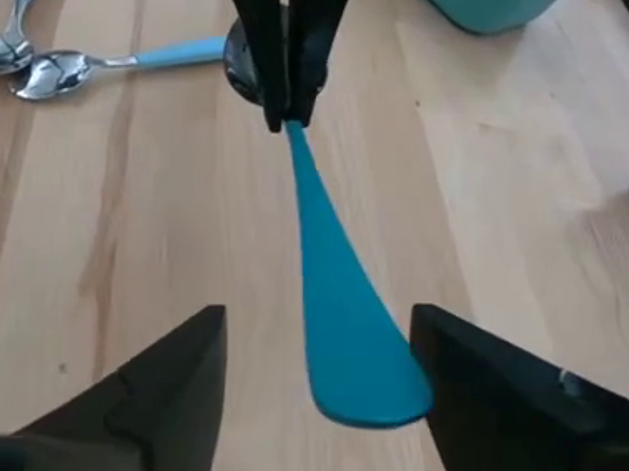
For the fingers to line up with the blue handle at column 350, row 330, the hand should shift 0.5 centimeters right.
